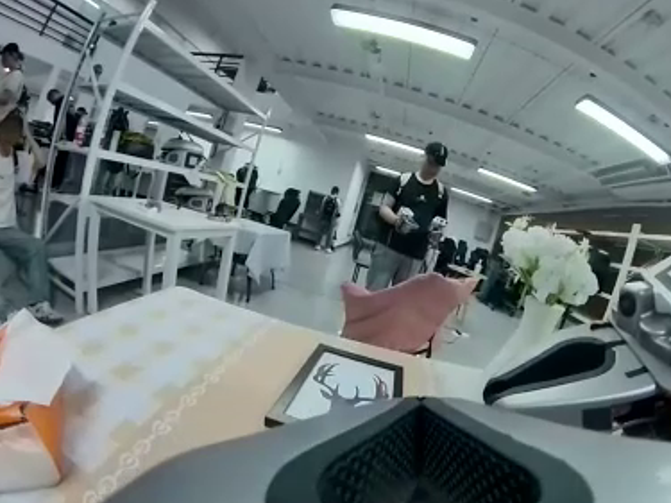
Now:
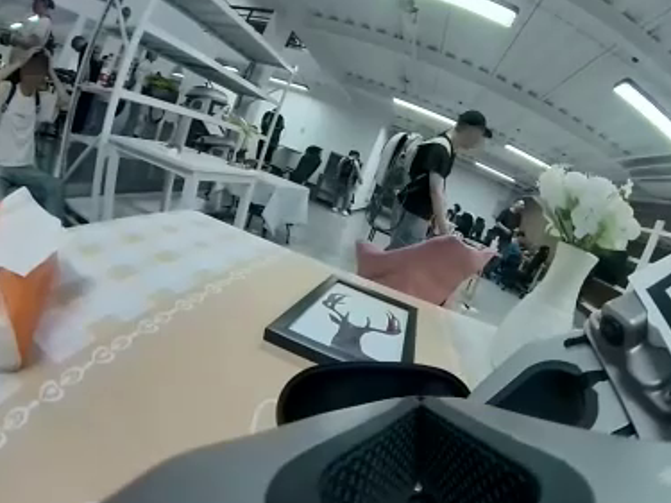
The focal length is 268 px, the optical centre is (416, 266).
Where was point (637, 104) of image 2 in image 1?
[600, 117]
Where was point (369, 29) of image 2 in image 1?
[336, 70]
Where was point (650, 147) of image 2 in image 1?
[617, 155]
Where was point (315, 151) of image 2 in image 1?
[294, 193]
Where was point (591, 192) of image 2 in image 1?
[550, 253]
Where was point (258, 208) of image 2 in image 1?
[241, 257]
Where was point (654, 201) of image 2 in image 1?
[627, 205]
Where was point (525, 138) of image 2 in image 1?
[496, 160]
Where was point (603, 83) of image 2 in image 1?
[565, 101]
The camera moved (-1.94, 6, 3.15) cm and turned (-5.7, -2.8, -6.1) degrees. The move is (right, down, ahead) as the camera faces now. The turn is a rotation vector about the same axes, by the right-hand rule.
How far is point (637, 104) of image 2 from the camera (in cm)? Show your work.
Match in image 1: (600, 117)
Lens distortion: too large to triangulate
Depth by eye ≈ 175.2 cm
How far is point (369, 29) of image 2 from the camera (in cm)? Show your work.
Match in image 1: (336, 70)
Lens distortion: too large to triangulate
Depth by eye ≈ 295.1 cm
